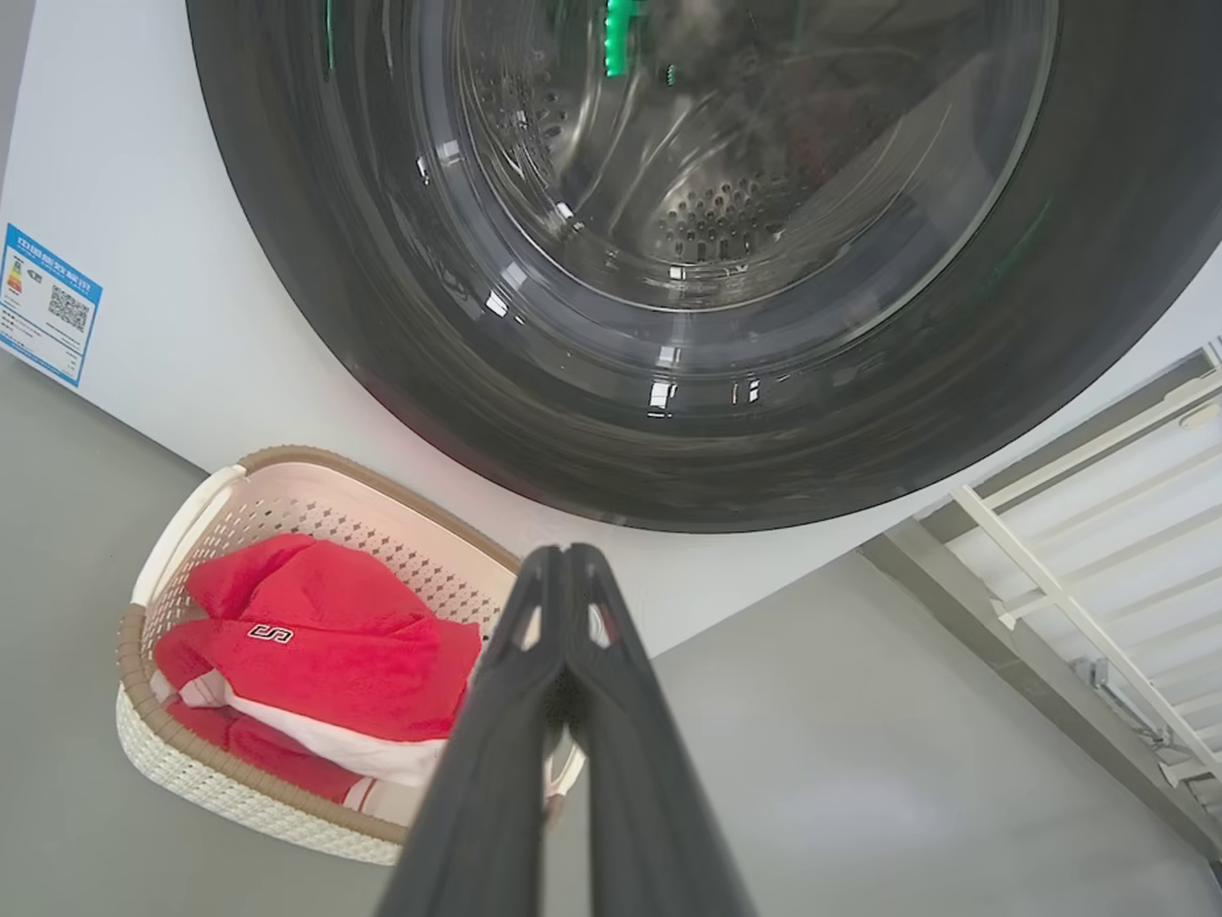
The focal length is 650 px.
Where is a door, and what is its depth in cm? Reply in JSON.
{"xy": [353, 304], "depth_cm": 35.4}
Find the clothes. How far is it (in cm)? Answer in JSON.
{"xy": [328, 646], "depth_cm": 38.4}
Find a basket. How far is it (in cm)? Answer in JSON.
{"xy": [174, 751], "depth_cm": 29.2}
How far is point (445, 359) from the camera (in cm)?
37.0
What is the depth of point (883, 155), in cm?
33.0
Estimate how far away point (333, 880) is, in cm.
42.1
